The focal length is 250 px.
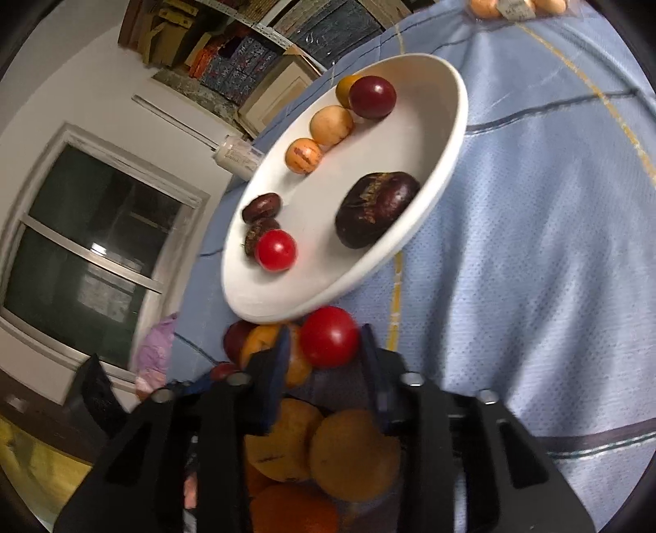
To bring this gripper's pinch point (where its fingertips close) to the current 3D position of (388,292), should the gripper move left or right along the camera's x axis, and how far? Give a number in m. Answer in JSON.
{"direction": "right", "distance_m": 0.032}

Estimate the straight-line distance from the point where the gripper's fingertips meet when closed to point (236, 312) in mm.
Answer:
71

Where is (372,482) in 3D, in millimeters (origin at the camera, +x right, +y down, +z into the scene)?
(18, 80, 69)

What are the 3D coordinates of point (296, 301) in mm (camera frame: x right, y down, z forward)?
(-17, 19, 151)

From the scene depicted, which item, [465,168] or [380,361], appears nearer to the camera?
[380,361]

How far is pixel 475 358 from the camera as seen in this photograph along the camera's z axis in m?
0.081

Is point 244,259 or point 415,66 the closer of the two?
point 415,66

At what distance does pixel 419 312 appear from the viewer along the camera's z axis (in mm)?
109

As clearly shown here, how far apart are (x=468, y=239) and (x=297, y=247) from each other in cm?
13.0

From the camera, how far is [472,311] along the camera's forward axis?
89 mm

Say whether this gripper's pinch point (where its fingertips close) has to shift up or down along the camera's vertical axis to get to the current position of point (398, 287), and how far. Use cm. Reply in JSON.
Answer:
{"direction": "up", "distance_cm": 2.8}

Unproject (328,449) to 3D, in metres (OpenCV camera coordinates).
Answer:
(0.002, 0.071, 0.081)

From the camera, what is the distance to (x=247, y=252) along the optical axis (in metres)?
0.214

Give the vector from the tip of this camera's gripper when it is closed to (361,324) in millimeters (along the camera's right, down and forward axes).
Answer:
(19, -8, 3)

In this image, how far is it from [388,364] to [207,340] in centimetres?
28.9

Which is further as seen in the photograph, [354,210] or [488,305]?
[354,210]

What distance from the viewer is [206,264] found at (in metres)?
0.427

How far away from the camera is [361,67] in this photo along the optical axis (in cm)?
29.6

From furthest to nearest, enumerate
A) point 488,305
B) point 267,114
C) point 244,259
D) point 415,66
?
point 267,114, point 244,259, point 415,66, point 488,305

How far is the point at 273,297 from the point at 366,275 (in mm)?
94

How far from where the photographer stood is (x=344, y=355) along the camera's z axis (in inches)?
4.34

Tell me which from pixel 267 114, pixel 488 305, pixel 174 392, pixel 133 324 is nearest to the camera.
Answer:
pixel 174 392

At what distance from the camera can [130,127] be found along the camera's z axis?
3.111 feet

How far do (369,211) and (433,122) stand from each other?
0.277ft

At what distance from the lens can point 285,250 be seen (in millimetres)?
174

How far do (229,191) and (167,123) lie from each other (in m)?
1.145

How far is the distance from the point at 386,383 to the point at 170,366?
47.7cm
